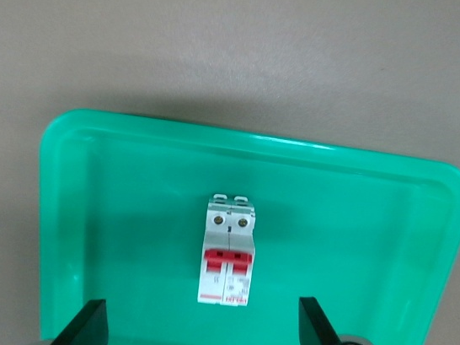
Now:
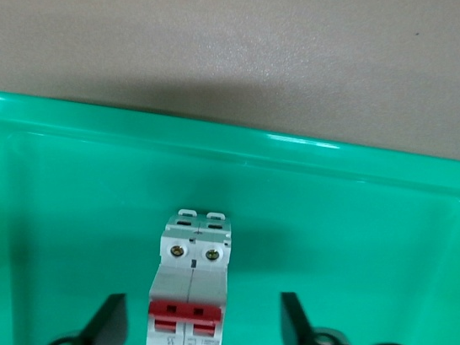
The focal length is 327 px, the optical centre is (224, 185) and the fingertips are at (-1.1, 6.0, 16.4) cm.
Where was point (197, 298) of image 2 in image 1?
[235, 248]
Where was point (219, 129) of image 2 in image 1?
[245, 136]
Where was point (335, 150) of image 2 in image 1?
[328, 150]
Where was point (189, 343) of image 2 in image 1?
[228, 281]
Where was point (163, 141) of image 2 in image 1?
[208, 144]
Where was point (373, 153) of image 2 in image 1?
[354, 152]
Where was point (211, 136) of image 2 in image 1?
[241, 140]
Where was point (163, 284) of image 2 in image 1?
[210, 240]
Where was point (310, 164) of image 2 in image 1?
[310, 160]
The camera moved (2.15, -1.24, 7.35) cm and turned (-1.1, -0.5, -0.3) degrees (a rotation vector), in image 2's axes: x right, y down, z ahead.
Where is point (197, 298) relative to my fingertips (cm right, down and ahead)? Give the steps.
Same point in image 1: (235, 248)
Lens distortion: small
Without the rotation = (235, 248) rotated by (1.1, 0.5, 0.3) degrees = (238, 242)
Parallax in y = 242 - 298 = -56 px
Pixels from centre = 242 - 185 = 57 px
Depth = (focal length · move down - pixels from centre · move ahead) / parallax = (327 · (-1.24) - 57 · 7.35) / (-56) = (-405.48 - 418.95) / (-56) = -824.43 / (-56) = 14.7 cm
Right of the camera = (x - centre x) · depth / focal length = (197 - 224) · 14.7 / 327 = -1.2 cm
Down from the camera = (y - centre y) · depth / focal length = (298 - 185) · 14.7 / 327 = 5.1 cm
Offset = (right, down, depth) - fingertips = (-1.2, 5.1, 14.7) - (-1.1, 6.0, 16.4) = (-0.1, -0.9, -1.7) cm
Between the fingers? maybe
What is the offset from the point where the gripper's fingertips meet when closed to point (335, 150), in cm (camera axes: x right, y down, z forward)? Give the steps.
Same point in image 1: (328, 150)
Lens distortion: small
Without the rotation = (328, 150) rotated by (1.1, 0.5, 0.3) degrees = (332, 144)
Parallax in y = 144 - 150 = -6 px, too small to triangulate
Estimated depth ≈ 16.7 cm
Right of the camera = (x - centre x) · depth / focal length = (335 - 224) · 16.7 / 327 = 5.7 cm
Down from the camera = (y - centre y) · depth / focal length = (150 - 185) · 16.7 / 327 = -1.8 cm
Offset = (right, down, depth) - fingertips = (5.7, -1.8, 16.7) - (-1.1, 6.0, 16.4) = (6.8, -7.8, 0.3) cm
Between the fingers? no
